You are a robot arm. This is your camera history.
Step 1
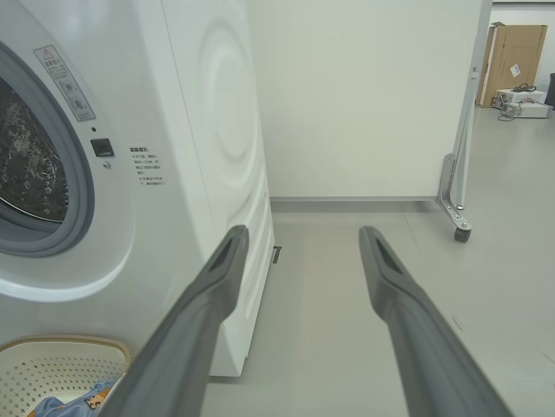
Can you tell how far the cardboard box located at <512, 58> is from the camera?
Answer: Roughly 2.900 m
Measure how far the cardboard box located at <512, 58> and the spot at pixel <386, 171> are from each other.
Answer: Roughly 3.147 m
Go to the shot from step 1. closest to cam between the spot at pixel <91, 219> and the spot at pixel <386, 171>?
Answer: The spot at pixel <91, 219>
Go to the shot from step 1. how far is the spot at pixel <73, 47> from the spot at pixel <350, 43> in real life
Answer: Roughly 0.744 m
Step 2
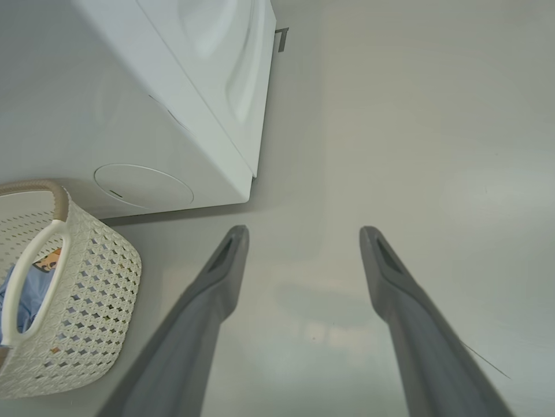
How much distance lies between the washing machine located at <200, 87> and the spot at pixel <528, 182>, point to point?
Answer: Roughly 0.371 m
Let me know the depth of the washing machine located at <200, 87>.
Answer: Roughly 0.303 m
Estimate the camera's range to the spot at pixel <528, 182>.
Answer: Roughly 0.307 m
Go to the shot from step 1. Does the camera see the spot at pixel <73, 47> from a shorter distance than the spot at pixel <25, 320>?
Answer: Yes
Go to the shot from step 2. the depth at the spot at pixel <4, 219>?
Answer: Roughly 0.413 m
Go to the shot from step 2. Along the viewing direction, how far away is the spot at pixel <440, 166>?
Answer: Roughly 0.356 m
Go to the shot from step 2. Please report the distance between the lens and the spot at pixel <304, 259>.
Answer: Roughly 0.351 m
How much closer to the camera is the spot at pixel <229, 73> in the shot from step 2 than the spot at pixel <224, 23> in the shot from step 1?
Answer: 0.092 m
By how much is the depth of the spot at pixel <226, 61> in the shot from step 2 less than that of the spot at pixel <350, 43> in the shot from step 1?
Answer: 0.466 m
